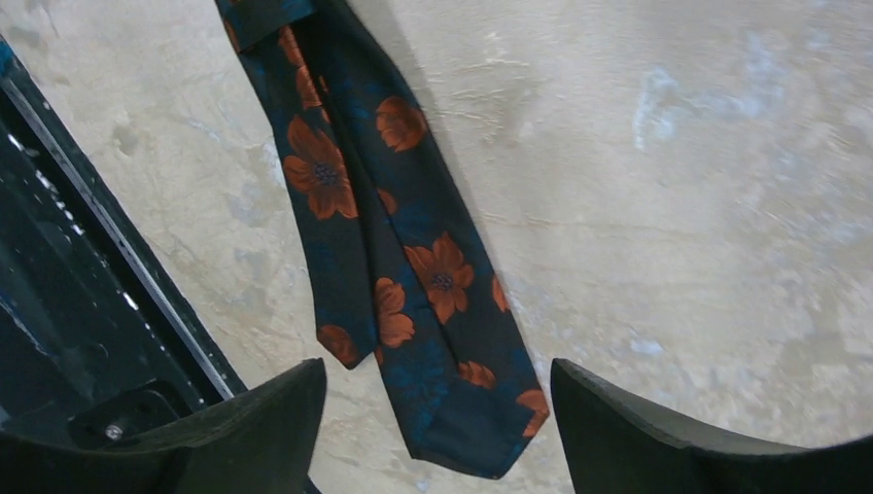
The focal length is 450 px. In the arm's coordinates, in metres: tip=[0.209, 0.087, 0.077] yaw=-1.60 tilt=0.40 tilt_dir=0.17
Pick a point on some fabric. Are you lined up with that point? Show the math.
Fabric: at (408, 292)
Where the gripper would land: (449, 278)
Gap right in the picture ≈ -0.020 m
Gap up in the picture ≈ -0.008 m
Picture right, in the arm's axes = (cos(yaw), sin(yaw)) = (cos(-1.60), sin(-1.60)) = (-0.029, -1.000)
Picture up, in the arm's axes = (-sin(yaw), cos(yaw)) = (1.000, -0.029)
Move = gap right × picture right + gap up × picture up = -0.020 × (-0.029, -1.000) + (-0.008) × (1.000, -0.029) = (-0.007, 0.020) m
Goal = tip + move = (0.209, 0.087) + (-0.007, 0.020) = (0.202, 0.107) m
Distance to move = √((-0.007)² + 0.020²) = 0.021 m
Lined up (within 0.02 m)? 0.021 ≥ 0.02, so no
